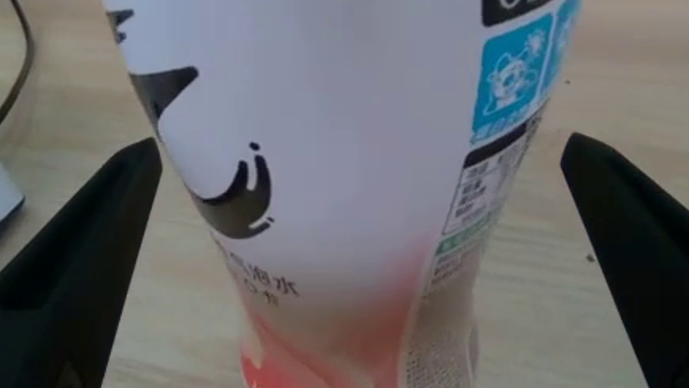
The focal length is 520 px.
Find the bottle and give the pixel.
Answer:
[330,160]

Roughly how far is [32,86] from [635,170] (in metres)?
0.334

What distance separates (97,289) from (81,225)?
0.012 m

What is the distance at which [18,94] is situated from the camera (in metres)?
0.300

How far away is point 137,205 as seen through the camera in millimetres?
100

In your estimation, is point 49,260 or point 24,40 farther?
point 24,40

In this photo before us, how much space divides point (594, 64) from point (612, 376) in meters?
0.176

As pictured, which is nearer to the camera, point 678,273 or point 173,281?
point 678,273

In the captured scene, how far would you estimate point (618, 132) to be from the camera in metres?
0.241

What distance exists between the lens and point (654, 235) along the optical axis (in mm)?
89

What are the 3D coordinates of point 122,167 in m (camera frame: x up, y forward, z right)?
(0.005, 0.100, -0.043)

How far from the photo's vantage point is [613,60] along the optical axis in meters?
0.279

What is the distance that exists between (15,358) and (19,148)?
25.0cm

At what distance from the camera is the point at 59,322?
0.073 m

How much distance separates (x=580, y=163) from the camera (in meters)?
0.114

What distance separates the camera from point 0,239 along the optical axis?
0.735 feet

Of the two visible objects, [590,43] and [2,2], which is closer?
[590,43]

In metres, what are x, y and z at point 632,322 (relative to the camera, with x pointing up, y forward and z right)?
(-0.023, 0.097, 0.053)
